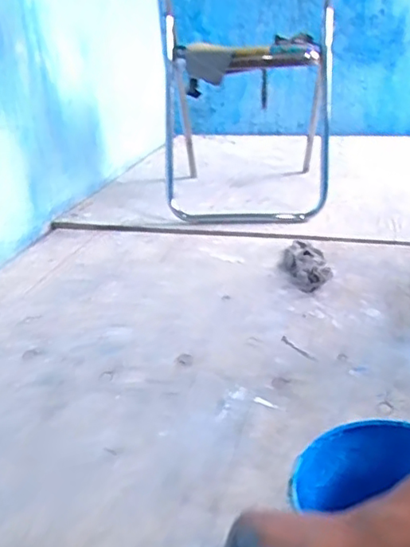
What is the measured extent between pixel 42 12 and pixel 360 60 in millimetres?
1117

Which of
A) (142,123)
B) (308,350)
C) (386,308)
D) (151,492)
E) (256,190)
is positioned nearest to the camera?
(151,492)

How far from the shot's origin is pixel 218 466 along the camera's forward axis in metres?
0.767

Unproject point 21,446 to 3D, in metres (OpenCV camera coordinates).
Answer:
(-0.251, 0.237, 0.808)

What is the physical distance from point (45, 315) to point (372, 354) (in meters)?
0.606

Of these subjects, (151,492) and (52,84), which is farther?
(52,84)

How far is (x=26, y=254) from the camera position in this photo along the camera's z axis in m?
1.346

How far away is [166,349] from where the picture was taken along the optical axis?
1.006 meters

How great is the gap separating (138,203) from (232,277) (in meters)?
0.505

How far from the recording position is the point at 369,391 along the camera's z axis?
885 mm

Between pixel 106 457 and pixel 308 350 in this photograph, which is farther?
pixel 308 350

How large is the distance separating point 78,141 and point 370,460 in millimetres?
1333

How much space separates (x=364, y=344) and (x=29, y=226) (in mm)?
864

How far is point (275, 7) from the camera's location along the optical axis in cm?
198.4

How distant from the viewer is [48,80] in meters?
1.509

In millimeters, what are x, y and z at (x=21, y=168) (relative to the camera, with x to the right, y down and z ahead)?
(-438, -251, 1403)

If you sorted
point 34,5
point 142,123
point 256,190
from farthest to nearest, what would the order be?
point 142,123, point 256,190, point 34,5

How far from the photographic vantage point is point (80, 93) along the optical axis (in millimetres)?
1640

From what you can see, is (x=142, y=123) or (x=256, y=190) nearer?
(x=256, y=190)

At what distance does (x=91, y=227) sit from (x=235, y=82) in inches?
37.94

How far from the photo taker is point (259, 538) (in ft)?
1.084

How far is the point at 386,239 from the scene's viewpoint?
1.373 m

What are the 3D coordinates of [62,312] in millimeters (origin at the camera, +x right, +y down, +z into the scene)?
(-275, 76, 1138)
